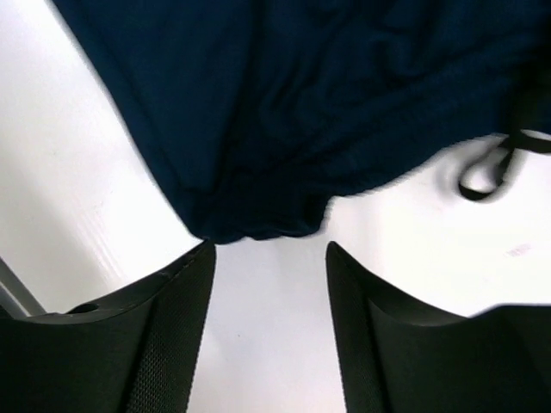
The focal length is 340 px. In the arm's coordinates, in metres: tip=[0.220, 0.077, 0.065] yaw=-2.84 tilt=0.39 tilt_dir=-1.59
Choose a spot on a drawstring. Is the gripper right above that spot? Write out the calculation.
Drawstring: at (536, 92)
Where the gripper would land: (261, 194)
Offset right in the picture ≈ 0.148 m
Offset up in the picture ≈ 0.055 m
Picture right, in the arm's axes = (cos(yaw), sin(yaw)) = (cos(-2.84), sin(-2.84)) = (-0.955, -0.297)
Picture up, in the arm's axes = (-sin(yaw), cos(yaw)) = (0.297, -0.955)
Move = offset right · picture right + offset up · picture up = 0.148 · (-0.955, -0.297) + 0.055 · (0.297, -0.955) = (-0.125, -0.096) m
Target = tip + move = (0.220, 0.077) + (-0.125, -0.096) = (0.095, -0.019) m
Distance to move = √((-0.125)² + (-0.096)²) = 0.158 m
Lined up (within 0.02 m)? 0.158 ≥ 0.02, so no
